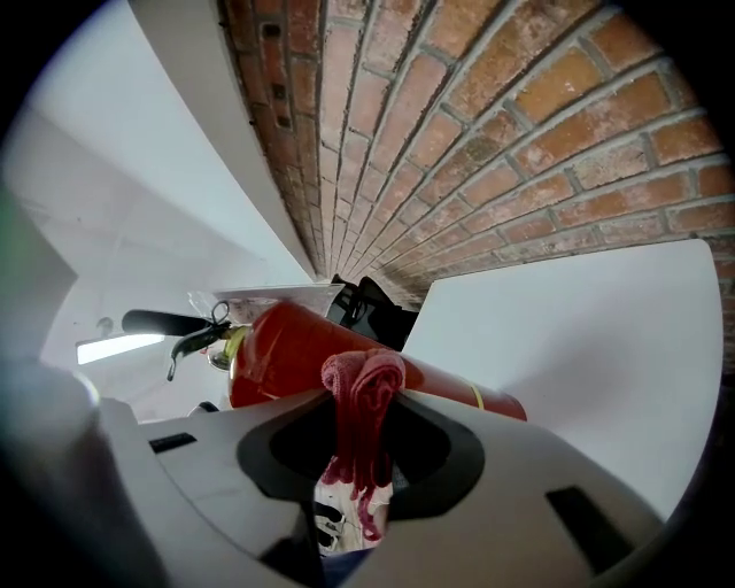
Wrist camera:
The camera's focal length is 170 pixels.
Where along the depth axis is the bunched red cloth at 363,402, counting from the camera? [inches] 3.7
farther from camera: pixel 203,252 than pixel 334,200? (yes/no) Yes
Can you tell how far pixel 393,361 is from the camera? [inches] 3.9
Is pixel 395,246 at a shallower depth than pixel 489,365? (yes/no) No
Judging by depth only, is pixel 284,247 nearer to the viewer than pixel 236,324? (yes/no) No
